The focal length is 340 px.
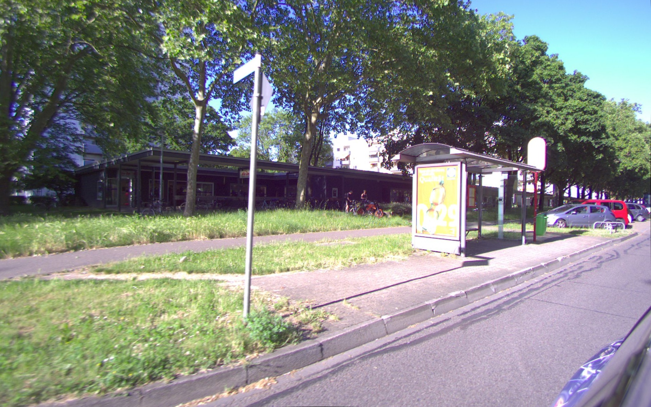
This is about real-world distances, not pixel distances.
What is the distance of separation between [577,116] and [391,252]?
2681cm

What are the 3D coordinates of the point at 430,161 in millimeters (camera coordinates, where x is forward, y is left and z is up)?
(9677, -3127, 1042)

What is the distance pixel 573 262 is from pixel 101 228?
12405mm

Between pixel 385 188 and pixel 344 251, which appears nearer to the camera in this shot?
pixel 344 251

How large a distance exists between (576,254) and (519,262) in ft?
10.5

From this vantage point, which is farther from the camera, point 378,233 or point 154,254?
point 378,233

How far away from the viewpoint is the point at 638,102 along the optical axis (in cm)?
6177

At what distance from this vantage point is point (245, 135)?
51.3 metres

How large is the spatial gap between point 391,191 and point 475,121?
15482 mm

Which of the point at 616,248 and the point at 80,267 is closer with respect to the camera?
the point at 80,267

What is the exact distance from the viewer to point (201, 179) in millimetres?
33552

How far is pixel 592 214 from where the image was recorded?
61.7ft

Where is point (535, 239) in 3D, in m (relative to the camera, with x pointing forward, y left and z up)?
(11.55, -7.36, -1.32)

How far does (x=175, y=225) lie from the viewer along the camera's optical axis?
9805 millimetres

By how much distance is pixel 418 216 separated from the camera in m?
9.14

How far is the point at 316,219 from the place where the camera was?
14.4 metres

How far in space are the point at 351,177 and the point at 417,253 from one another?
84.3 feet

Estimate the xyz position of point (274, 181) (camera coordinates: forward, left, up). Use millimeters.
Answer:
(39751, 5568, 2061)

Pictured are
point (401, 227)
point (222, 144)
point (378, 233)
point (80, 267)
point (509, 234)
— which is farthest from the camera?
point (222, 144)

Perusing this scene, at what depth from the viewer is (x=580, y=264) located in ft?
28.2

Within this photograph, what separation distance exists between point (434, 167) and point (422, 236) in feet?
5.95

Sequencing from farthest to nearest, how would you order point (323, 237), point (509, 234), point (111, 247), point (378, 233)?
point (509, 234) → point (378, 233) → point (323, 237) → point (111, 247)

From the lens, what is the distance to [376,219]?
52.3 ft
